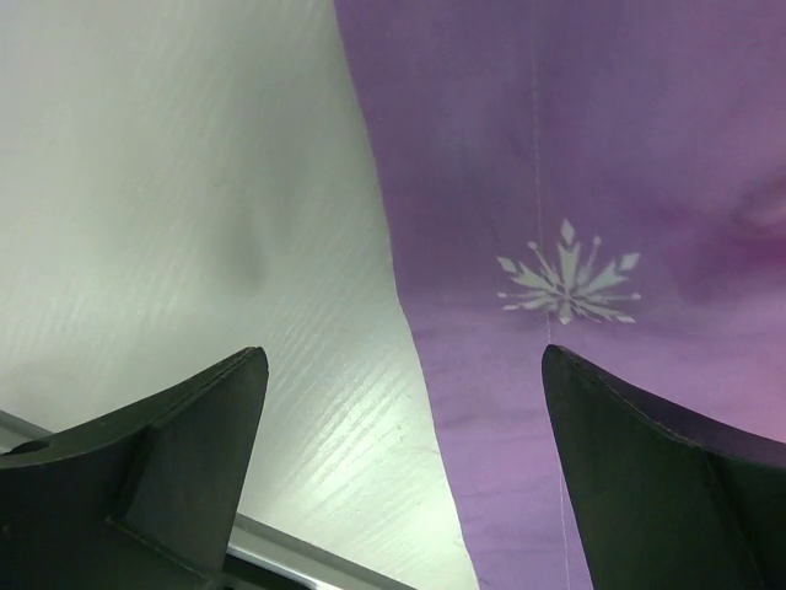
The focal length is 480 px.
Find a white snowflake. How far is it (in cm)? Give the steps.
Location: (571, 291)
Edges: (510, 273), (630, 271)
Apparent span = √((630 - 510)² + (273 - 271)²) = 120 px
Actual span ≈ 3.8 cm
Depth = focal length × actual span / apparent span = 480 × 3.8 / 120 = 15.2 cm
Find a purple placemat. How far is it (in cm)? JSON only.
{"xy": [580, 154], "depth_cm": 13.5}
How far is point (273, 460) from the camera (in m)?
0.220
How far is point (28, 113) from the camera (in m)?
0.141
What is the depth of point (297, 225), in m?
0.154
